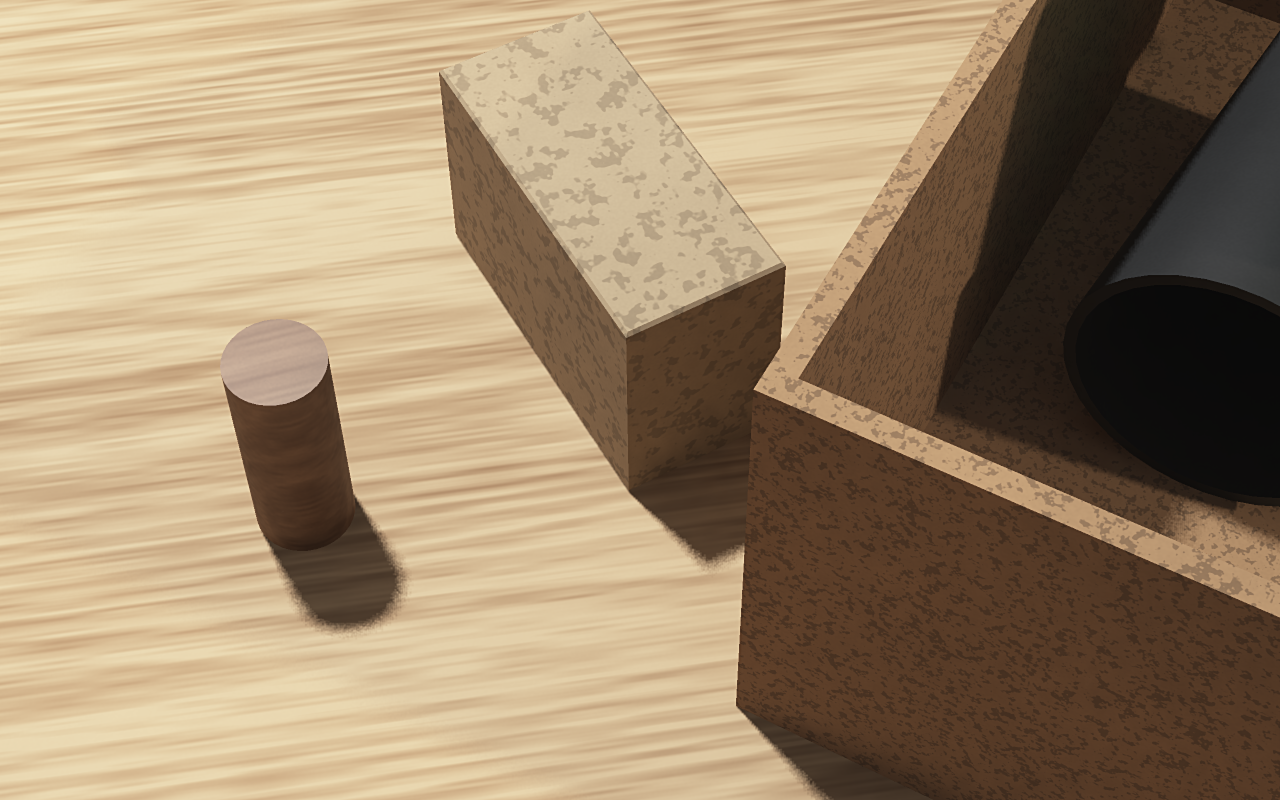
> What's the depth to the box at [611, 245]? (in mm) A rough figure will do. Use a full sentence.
From the lens, the box at [611, 245] is about 536 mm away.
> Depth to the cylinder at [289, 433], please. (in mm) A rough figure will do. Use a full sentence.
The camera sees the cylinder at [289, 433] at a depth of 524 mm.
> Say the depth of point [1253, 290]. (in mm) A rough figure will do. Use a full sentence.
From the viewpoint of this photo, point [1253, 290] is 509 mm away.
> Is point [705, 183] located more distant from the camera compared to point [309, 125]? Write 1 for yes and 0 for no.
0
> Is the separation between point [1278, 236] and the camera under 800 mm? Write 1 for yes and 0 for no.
1
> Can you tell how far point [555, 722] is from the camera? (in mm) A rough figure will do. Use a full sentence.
Seen from the camera, point [555, 722] lies at a depth of 536 mm.
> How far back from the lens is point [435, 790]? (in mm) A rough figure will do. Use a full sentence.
Measured from the camera, point [435, 790] is 526 mm away.
